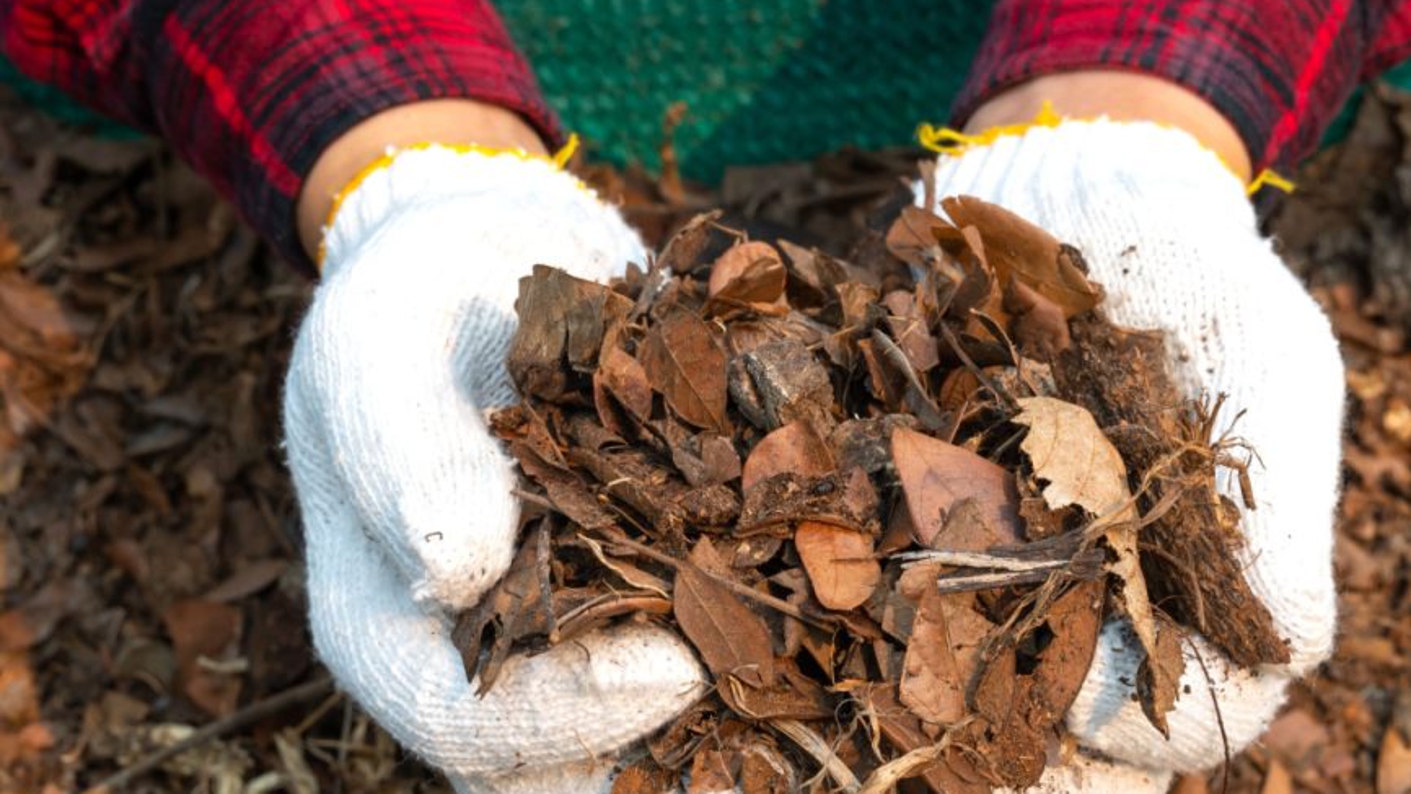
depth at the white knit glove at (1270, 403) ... 62.4 centimeters
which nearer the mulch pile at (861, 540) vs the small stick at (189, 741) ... the mulch pile
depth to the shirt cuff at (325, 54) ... 70.3 centimeters
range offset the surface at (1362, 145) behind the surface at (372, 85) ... 17.0 centimeters
